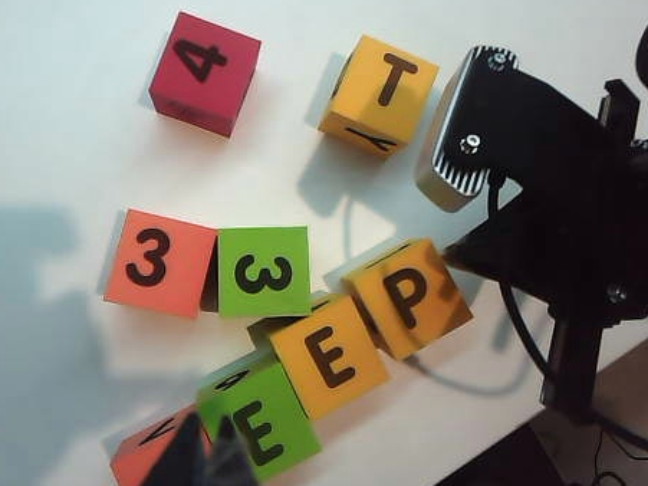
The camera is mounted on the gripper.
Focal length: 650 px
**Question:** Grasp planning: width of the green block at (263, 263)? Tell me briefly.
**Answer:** 49 millimetres

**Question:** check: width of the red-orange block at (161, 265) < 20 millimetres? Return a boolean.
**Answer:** False

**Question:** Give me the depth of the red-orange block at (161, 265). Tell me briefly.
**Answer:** 354 millimetres.

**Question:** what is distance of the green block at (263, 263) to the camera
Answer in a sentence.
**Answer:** It's 359 millimetres away.

